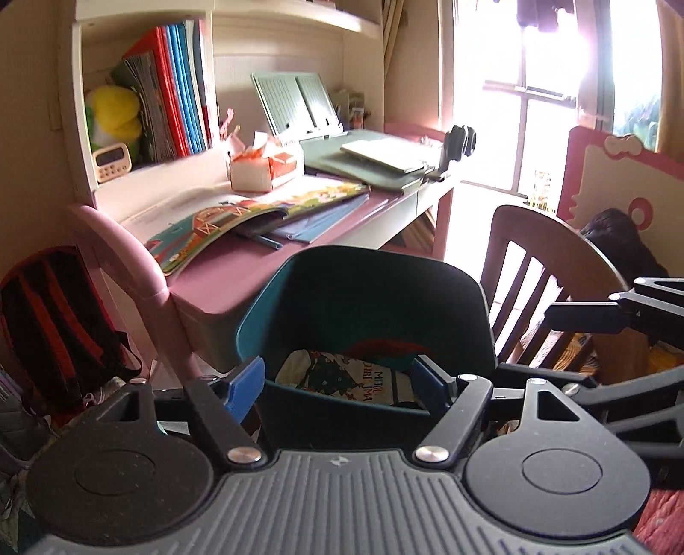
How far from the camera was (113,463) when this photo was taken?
4.7cm

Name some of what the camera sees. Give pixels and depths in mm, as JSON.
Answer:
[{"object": "printed wrapper", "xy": [342, 380], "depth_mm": 405}, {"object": "teal bin", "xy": [368, 290], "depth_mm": 407}]

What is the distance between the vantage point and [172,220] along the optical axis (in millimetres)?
419

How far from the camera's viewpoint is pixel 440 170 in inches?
26.84

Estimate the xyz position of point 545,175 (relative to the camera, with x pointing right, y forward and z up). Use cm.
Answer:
(173.7, 216.3, 90.8)

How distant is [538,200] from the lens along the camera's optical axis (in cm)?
227.9

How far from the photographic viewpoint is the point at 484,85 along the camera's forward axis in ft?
6.795

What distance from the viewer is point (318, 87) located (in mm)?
901

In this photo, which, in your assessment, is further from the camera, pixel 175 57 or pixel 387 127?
pixel 387 127

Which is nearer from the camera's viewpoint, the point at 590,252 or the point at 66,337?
the point at 590,252

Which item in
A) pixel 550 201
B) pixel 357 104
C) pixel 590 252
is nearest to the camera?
pixel 590 252

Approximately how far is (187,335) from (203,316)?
0.239 feet

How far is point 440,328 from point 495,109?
104.77 inches

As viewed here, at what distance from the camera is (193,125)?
1.733 ft

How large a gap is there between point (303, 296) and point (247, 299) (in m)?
0.087

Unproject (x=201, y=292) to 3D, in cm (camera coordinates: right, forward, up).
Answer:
(-14.4, 31.6, -0.9)

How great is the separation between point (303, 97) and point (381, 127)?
0.427 meters

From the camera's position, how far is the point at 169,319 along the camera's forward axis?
1.056ft
